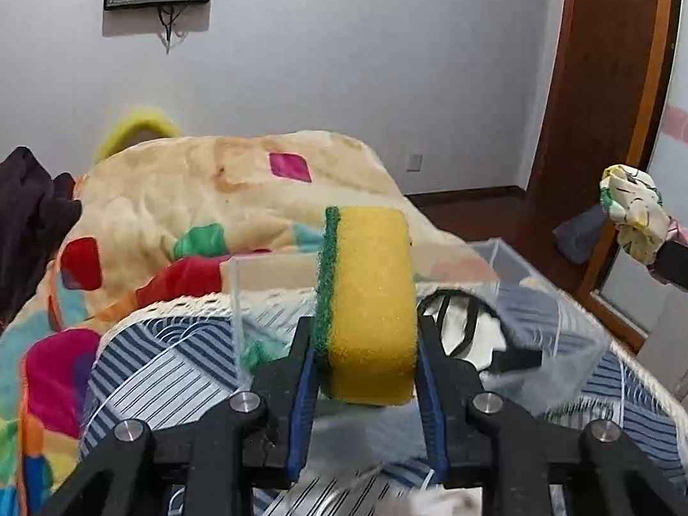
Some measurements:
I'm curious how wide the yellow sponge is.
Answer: 2.8 cm
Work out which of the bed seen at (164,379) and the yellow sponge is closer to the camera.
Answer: the yellow sponge
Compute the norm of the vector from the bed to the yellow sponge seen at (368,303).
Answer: 22.7 cm
